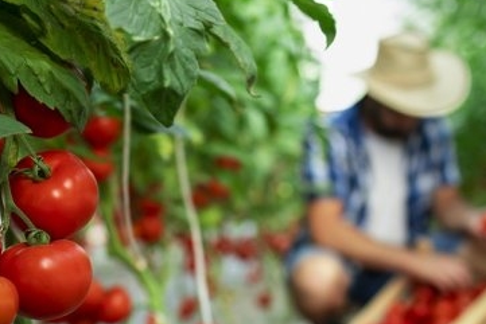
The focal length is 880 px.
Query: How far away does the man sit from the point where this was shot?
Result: Seen from the camera, the man lies at a depth of 2.61 m.
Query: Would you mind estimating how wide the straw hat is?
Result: The straw hat measures 0.28 m across.
